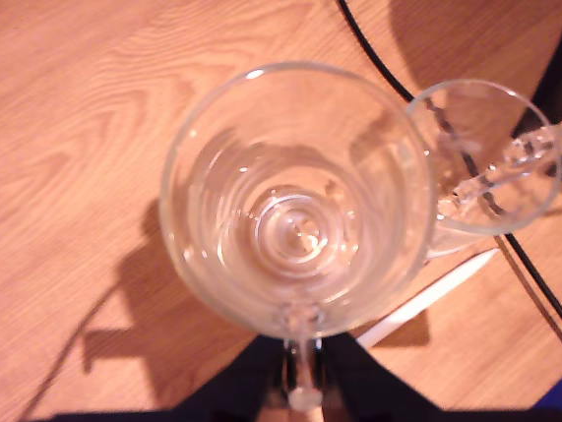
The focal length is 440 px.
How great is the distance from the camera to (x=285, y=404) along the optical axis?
0.360 feet

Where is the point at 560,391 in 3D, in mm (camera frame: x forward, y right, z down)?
(242, 156, 101)

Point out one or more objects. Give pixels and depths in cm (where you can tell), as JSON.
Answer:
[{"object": "cup", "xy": [294, 195]}, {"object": "pen", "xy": [429, 294], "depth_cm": 25.5}]

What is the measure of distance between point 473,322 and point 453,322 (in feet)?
0.039

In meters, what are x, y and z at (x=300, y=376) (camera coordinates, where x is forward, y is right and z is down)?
(0.104, 0.005, 0.039)

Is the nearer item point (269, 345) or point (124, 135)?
point (269, 345)

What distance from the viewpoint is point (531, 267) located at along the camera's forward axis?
250 millimetres

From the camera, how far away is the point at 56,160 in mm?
278

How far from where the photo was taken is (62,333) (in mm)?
248

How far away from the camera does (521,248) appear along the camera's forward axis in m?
0.254

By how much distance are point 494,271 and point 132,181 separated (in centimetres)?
22.5

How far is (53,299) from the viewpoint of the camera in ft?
0.831

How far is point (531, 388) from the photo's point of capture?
0.243 meters

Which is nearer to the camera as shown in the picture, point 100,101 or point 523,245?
point 523,245

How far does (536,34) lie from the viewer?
0.314m

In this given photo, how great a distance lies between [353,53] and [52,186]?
0.211 meters

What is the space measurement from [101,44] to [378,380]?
294mm

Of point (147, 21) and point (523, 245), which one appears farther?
point (147, 21)
